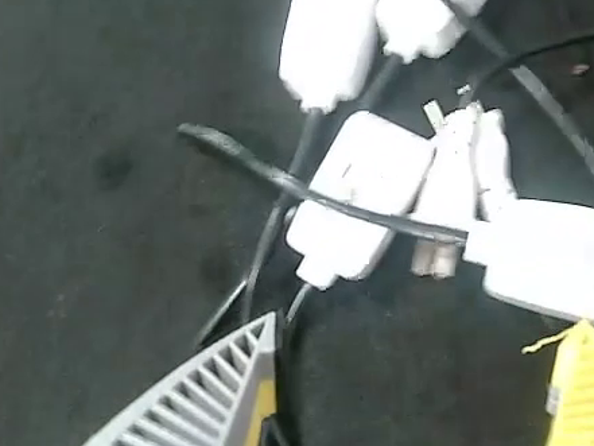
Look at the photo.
So how far is the long outlet socket seen at column 589, row 263 from the white plug seen at column 461, row 177?

Around 4.6 cm.

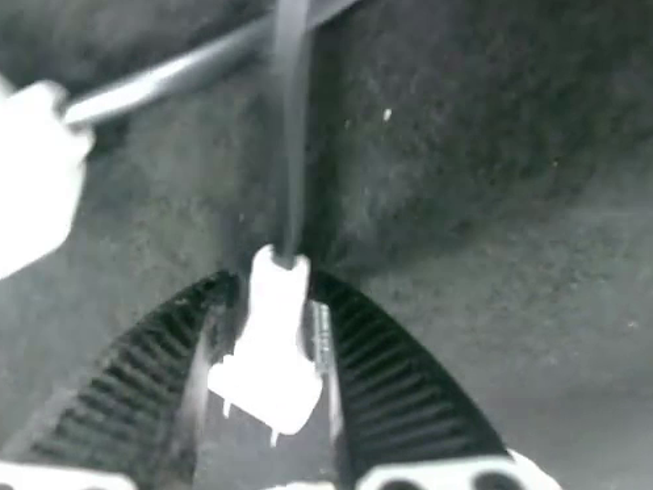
So how far is the small white plug seen at column 268, row 365 from the point at column 587, row 365?

Around 8.8 cm.

